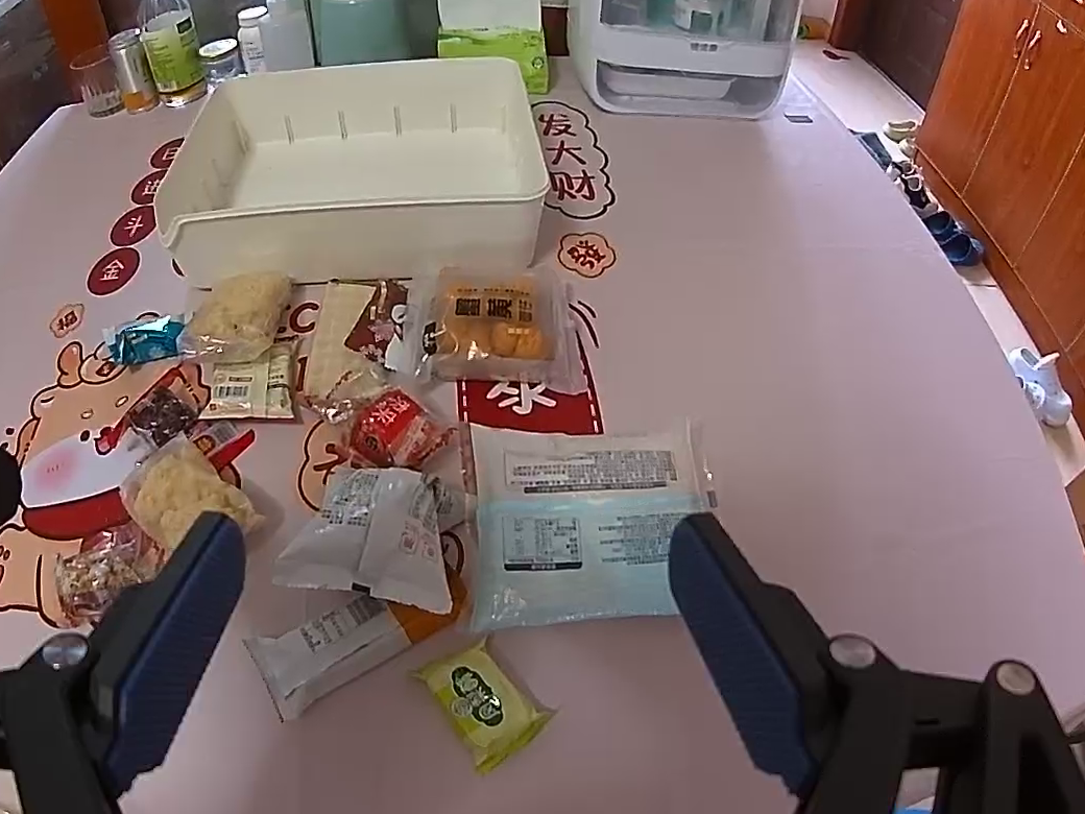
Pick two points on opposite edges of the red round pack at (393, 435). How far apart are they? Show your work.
Physical size ≈ 4.9 cm
Edges: (361, 410), (424, 460)
Size in the image = sqrt((424 - 361)^2 + (460 - 410)^2) = 80 px
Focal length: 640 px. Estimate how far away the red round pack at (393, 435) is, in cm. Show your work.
Depth = focal length * physical size / size in the image = 640 * 4.9 / 80 = 39.2 cm
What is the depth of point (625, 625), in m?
0.33
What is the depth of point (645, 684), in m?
0.31
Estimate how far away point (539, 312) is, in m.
0.43
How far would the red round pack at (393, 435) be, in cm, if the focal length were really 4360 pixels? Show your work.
Depth = focal length * physical size / size in the image = 4360 * 4.9 / 80 = 267.1 cm
